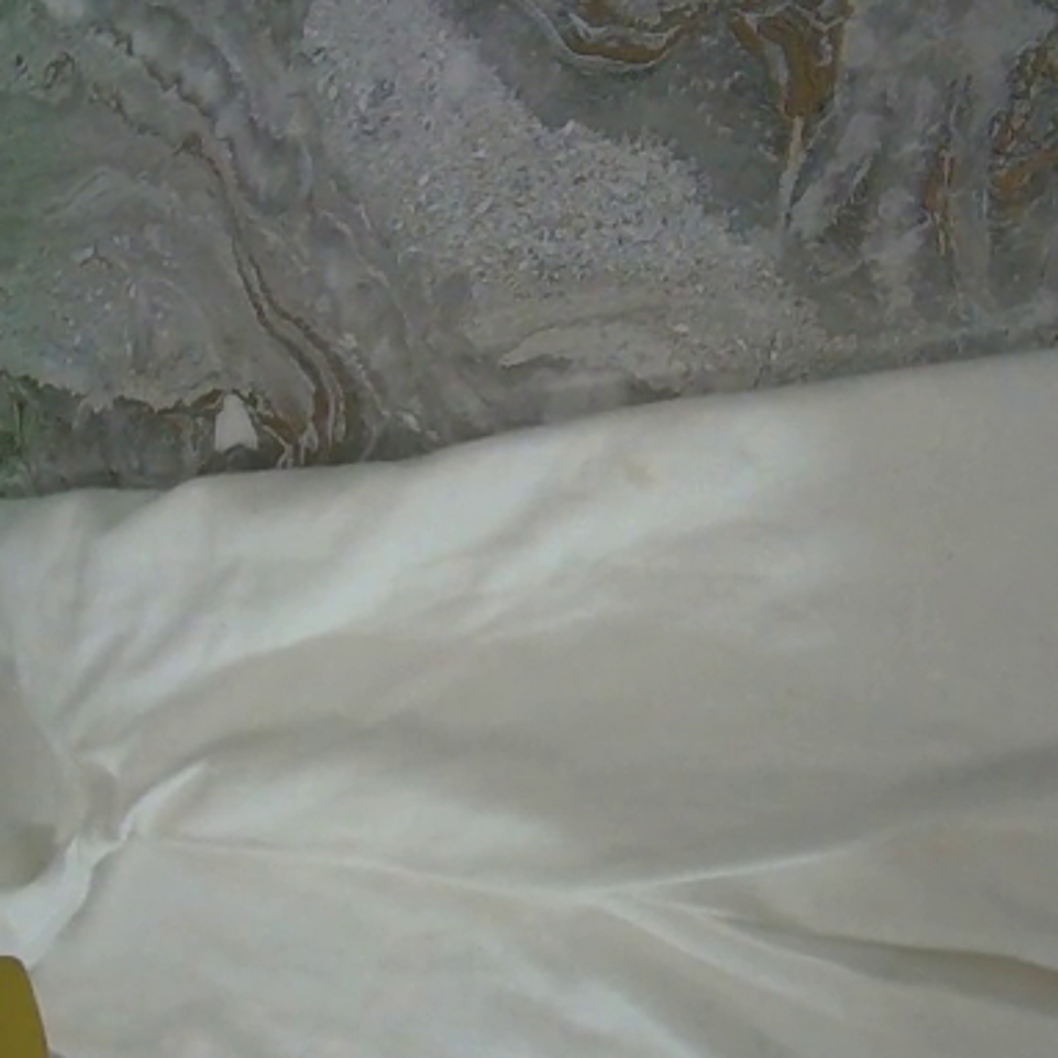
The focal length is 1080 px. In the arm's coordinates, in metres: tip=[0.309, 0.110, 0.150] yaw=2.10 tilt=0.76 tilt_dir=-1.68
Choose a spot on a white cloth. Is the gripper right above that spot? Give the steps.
White cloth: pixel (617, 832)
Spot straight below the gripper: (1010, 760)
Error right in the image ≈ -0.090 m
Error up in the image ≈ -0.025 m
Image right, in the arm's axes = (cos(yaw), sin(yaw)) = (cos(2.10), sin(2.10)) = (-0.505, 0.863)
Image up, in the arm's axes = (-sin(yaw), cos(yaw)) = (-0.863, -0.505)
Move = error right · image right + error up · image up = -0.090 · (-0.505, 0.863) + (-0.025) · (-0.863, -0.505) = (0.067, -0.065) m
Target = tip + move = (0.309, 0.110) + (0.067, -0.065) = (0.376, 0.045) m
Length of the move = √(0.067² + (-0.065)²) = 0.093 m
Lined up (within 0.02 m)? 0.093 ≥ 0.02, so no
